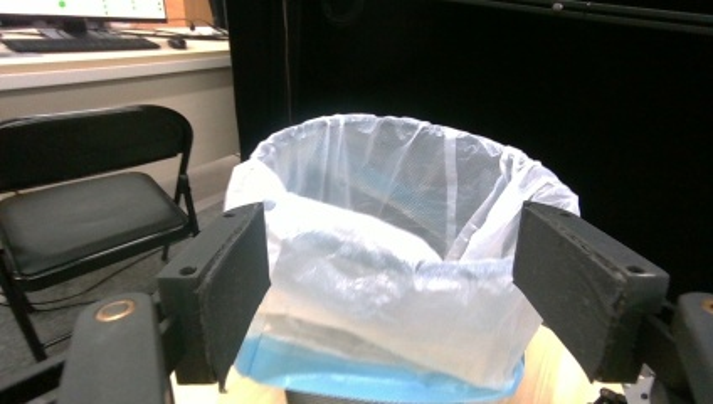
How far is the spot at pixel <100, 211> from me, looking through this camera (inches)?
39.5 inches.
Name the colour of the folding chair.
Black
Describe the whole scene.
A bin lined with a translucent white plastic bag stands between the two dark jaws of a gripper. Behind it on the left are a folding chair and a desk with a monitor, keyboard and mouse. A large black area fills the background on the right.
If I'm looking through this camera, how far away is the bag at <396, 260> (inches)?
7.0 inches.
Estimate how far from the lens the spot at pixel <79, 143> is. (Unit: inches)
29.4 inches.
Say the depth of the chair at <83, 202>. (Unit: inches)
40.3 inches.
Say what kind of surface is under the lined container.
It is on a light, wood-coloured surface.
